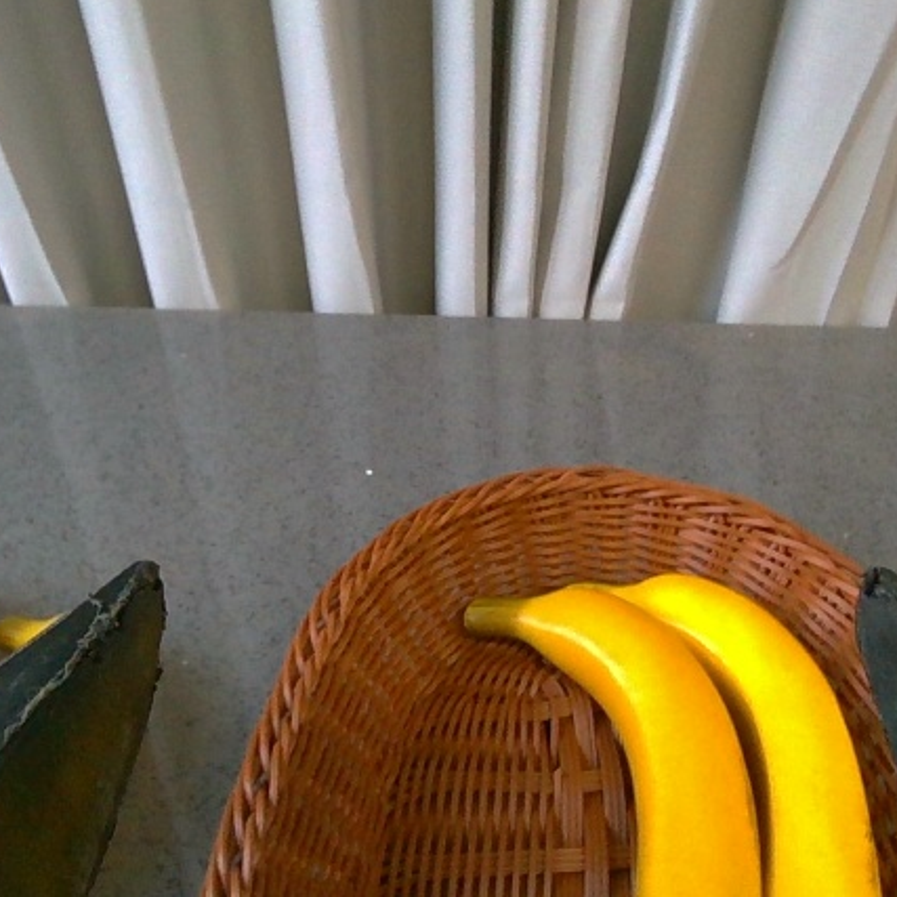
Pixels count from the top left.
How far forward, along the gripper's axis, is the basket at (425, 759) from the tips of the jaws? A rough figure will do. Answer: 14 centimeters.
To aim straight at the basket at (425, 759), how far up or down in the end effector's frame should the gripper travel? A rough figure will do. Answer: Down by 21 centimeters.
